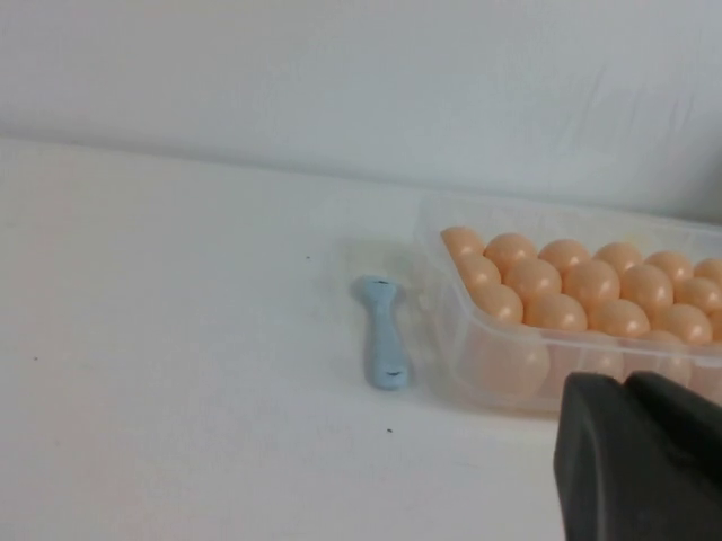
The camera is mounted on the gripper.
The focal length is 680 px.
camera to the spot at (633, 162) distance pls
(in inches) Around 33.8in.
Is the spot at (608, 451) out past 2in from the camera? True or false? True
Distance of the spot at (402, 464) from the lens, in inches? Its depth is about 14.7in.
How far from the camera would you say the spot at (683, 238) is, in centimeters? I'd say 61.0cm.
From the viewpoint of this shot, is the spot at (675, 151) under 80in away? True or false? True
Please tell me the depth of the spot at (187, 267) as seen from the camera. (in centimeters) I'd estimate 54.8cm.
